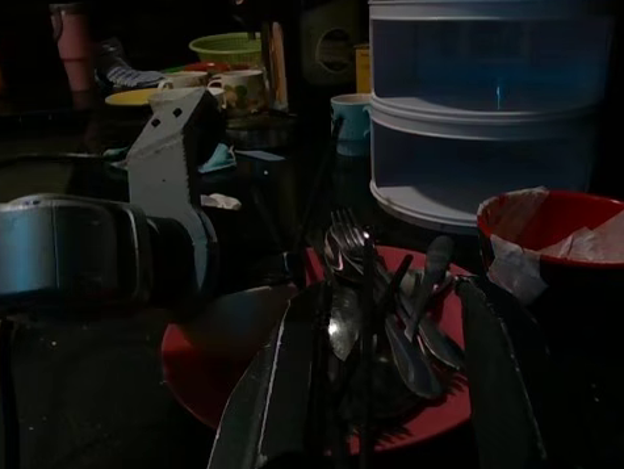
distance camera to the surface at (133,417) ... 306 mm.
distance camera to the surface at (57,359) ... 362 mm.
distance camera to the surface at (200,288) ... 290 mm.
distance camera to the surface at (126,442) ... 291 mm.
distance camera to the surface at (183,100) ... 327 mm.
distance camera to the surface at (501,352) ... 83 mm.
